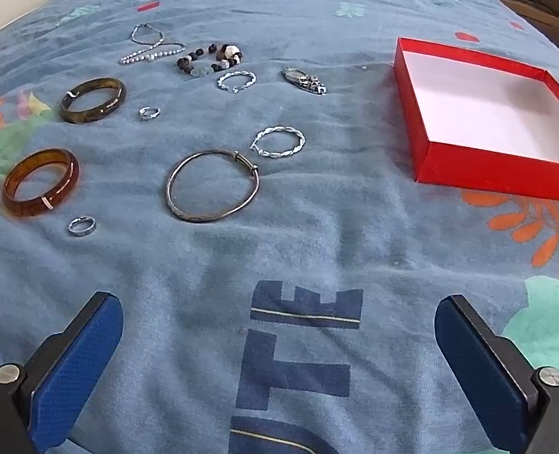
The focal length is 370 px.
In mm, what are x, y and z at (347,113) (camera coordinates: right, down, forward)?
(60, -98, 307)

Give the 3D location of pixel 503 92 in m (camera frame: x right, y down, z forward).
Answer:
(0.270, -0.155, 0.361)

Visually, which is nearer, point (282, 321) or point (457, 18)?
point (282, 321)

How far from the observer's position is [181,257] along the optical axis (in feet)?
0.727

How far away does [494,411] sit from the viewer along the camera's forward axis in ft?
0.226

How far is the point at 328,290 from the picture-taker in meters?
0.207

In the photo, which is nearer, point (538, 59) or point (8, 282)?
point (8, 282)

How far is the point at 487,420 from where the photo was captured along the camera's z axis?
7.1 cm

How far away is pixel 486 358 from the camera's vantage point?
0.076 metres

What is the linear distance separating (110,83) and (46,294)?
25.6 centimetres

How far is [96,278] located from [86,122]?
18.6 cm

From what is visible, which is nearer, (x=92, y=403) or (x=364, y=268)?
(x=92, y=403)

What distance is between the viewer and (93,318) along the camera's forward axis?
91mm

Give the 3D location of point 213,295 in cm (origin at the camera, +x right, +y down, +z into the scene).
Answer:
(-3.8, 4.0, 20.7)

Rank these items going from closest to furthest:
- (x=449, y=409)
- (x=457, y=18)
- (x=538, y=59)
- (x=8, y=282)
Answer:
(x=449, y=409) < (x=8, y=282) < (x=538, y=59) < (x=457, y=18)

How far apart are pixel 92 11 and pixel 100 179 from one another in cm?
52.6

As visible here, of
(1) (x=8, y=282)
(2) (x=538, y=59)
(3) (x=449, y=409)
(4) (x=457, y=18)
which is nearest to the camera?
(3) (x=449, y=409)

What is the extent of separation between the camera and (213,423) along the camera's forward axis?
0.544 ft

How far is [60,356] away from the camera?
0.073 metres

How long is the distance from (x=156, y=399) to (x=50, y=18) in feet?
2.610

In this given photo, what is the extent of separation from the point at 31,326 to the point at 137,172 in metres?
0.144

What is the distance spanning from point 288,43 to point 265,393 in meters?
0.389

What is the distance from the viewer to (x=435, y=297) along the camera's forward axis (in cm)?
19.6
